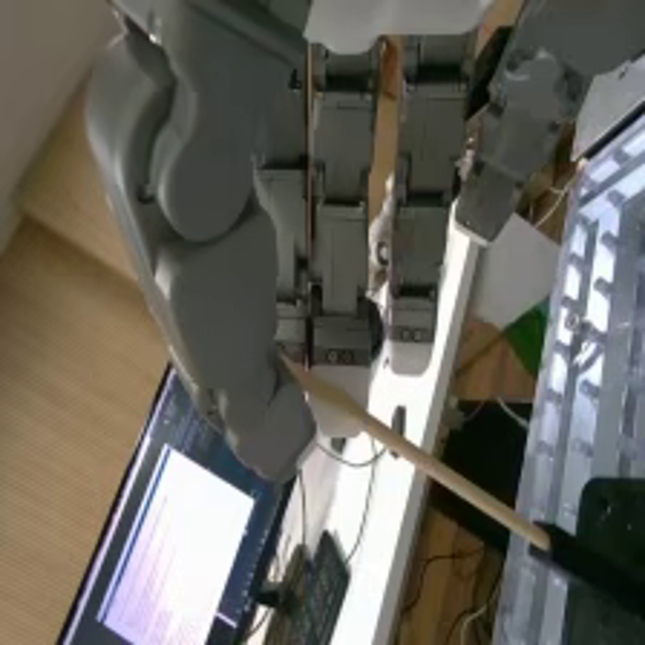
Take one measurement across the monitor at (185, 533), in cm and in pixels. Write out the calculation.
Actual span: about 32.4 cm
Endpoints: (113, 504), (265, 566)
Span in pixels = sqrt((265 - 113)^2 + (566 - 504)^2) = 164 px
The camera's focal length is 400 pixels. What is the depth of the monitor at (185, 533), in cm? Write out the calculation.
Depth = focal length * actual span / span in pixels = 400 * 32.4 / 164 = 79.0 cm
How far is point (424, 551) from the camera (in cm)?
168.3
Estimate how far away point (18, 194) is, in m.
2.244
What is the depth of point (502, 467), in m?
0.761
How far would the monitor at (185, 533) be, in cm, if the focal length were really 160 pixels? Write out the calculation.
Depth = focal length * actual span / span in pixels = 160 * 32.4 / 164 = 31.6 cm
